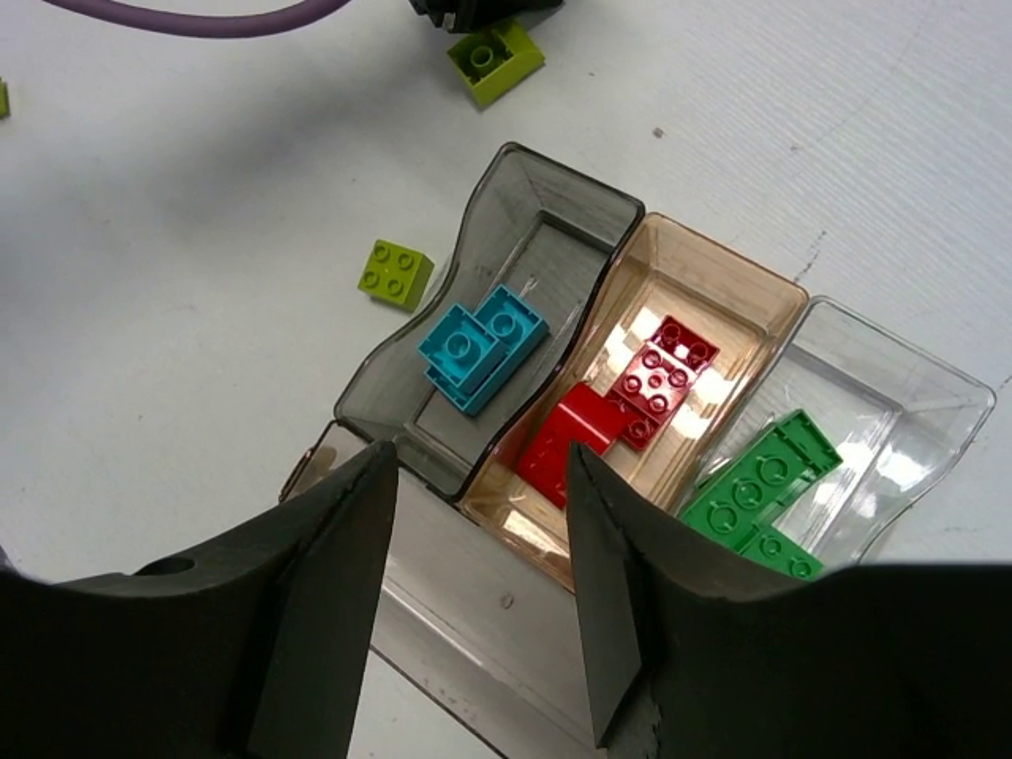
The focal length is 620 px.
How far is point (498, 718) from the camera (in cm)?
32.4
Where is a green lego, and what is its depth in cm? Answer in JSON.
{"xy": [494, 59], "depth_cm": 36.2}
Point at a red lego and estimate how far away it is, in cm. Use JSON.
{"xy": [585, 418], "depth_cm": 30.1}
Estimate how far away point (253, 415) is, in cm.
38.2
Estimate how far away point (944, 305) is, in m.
0.30
